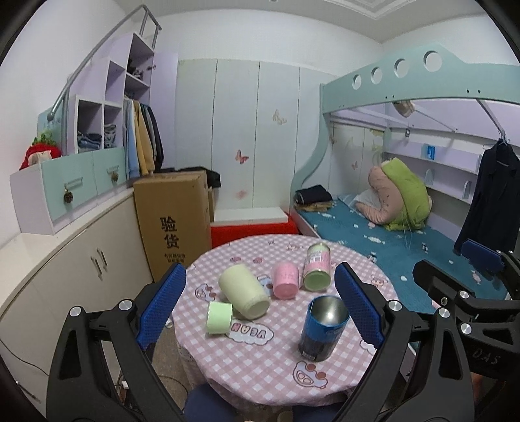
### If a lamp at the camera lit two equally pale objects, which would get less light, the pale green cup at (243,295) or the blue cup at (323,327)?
the pale green cup

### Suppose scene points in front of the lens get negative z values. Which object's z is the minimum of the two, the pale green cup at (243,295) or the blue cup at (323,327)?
the pale green cup

